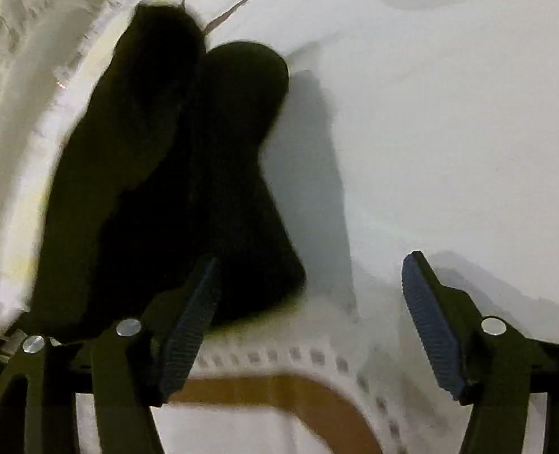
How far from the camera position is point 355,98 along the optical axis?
173 millimetres

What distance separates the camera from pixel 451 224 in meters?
0.12

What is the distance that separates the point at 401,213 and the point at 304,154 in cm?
6.8

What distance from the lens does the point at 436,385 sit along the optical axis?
108mm

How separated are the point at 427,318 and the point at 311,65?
0.577 feet

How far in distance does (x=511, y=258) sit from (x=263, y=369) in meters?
0.12

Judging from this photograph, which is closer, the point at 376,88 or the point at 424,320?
the point at 424,320

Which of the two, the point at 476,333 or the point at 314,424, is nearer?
the point at 476,333

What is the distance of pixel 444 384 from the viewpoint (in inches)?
2.81

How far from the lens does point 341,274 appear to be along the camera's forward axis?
14.9 centimetres

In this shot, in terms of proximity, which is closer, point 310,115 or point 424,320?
point 424,320

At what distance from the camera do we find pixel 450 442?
0.10 metres

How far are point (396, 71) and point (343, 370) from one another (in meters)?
0.15

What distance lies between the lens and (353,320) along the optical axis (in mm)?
138

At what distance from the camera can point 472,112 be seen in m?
0.13

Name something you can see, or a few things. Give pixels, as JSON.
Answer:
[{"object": "pants", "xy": [177, 172]}]

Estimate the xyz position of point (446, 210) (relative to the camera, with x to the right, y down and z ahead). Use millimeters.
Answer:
(65, -5, 126)

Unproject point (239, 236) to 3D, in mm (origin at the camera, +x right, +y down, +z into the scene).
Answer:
(-17, 4, 151)
